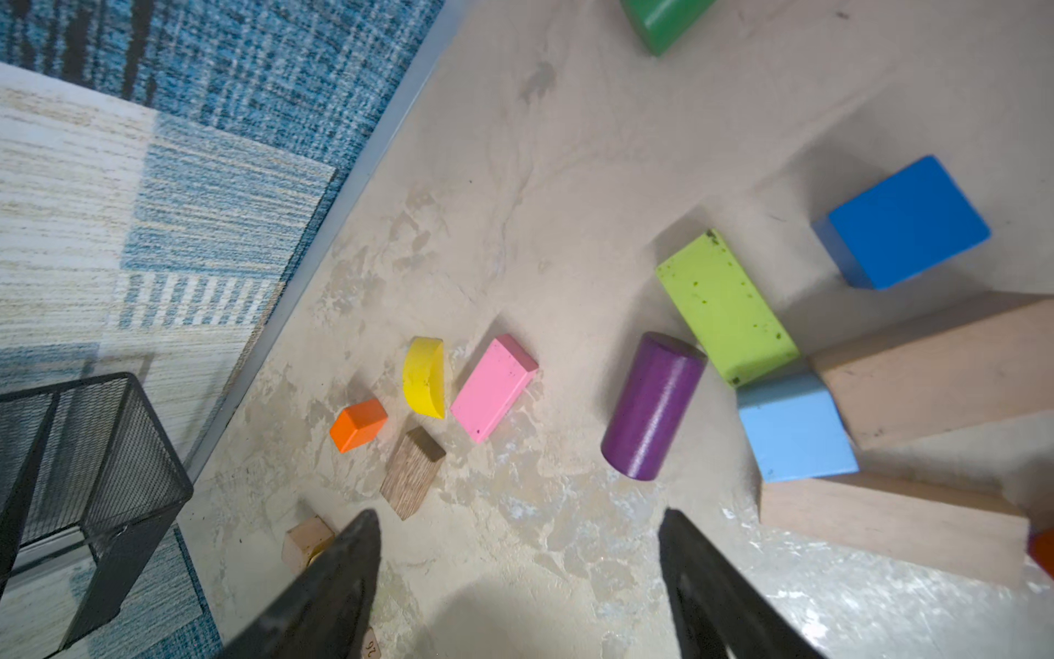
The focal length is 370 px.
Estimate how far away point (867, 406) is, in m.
0.127
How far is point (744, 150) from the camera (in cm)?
16.3
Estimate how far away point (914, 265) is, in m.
0.118
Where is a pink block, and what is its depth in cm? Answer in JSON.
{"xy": [506, 367], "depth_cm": 21.6}
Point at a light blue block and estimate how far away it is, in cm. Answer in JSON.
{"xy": [788, 413], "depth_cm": 13.8}
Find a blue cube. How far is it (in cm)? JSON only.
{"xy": [913, 223], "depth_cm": 11.7}
